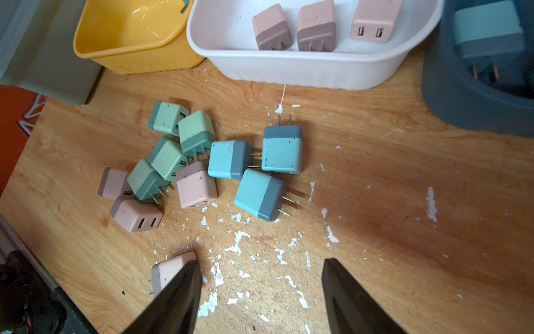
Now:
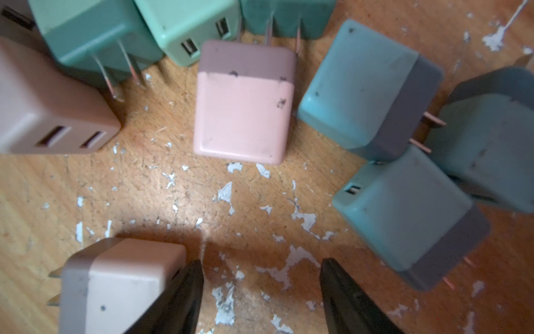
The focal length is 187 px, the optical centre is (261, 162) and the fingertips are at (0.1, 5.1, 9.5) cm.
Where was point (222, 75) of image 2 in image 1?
[182, 179]
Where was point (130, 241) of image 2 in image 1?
[173, 257]
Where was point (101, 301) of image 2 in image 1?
[164, 277]
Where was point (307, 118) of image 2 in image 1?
[216, 177]
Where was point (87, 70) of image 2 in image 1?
[148, 198]
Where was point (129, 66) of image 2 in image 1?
[159, 190]
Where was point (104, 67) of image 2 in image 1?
[152, 194]
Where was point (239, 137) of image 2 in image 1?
[192, 195]
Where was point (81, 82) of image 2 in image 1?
[147, 203]
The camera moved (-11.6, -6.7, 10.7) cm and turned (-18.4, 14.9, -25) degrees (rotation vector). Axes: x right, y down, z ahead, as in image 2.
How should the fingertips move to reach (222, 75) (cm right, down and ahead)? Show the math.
Match in image 1: (182, 179)
Lens distortion: small
With the camera's turn undone = (182, 179) rotated by (18.4, -14.9, 25) degrees = (125, 61)
Shift in x = 125 − 222 = -97 px
Pixels from centre = 125 − 261 = -136 px
Depth = (focal length × move right − pixels from centre × move ahead) / shift = (187 × (-11.6) − (-136) × 10.7) / (-97) = (-2169.2 − (-1455.2)) / (-97) = -714 / (-97) = 7.4 cm
Right of the camera ≈ -1.5 cm
Down from the camera ≈ -3.2 cm
From the fingertips = (right, down, depth) − fingertips = (-1.5, -3.2, 7.4) − (0.1, 5.1, 9.5) = (-1.6, -8.3, -2.1) cm
Between the fingers? no
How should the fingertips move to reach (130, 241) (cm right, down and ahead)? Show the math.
Match in image 1: (173, 257)
Lens distortion: small
With the camera's turn undone = (173, 257) rotated by (18.4, -14.9, 25) degrees = (90, 142)
Shift in y = 142 − 241 = -99 px
Pixels from centre = 142 − 162 = -20 px
Depth = (focal length × move down − pixels from centre × move ahead) / shift = (187 × (-6.7) − (-20) × 10.7) / (-99) = (-1252.9 − (-214)) / (-99) = -1038.9 / (-99) = 10.5 cm
Right of the camera ≈ -7.3 cm
Down from the camera ≈ 4.1 cm
From the fingertips = (right, down, depth) − fingertips = (-7.3, 4.1, 10.5) − (0.1, 5.1, 9.5) = (-7.4, -1.0, 1.0) cm
Between the fingers? no
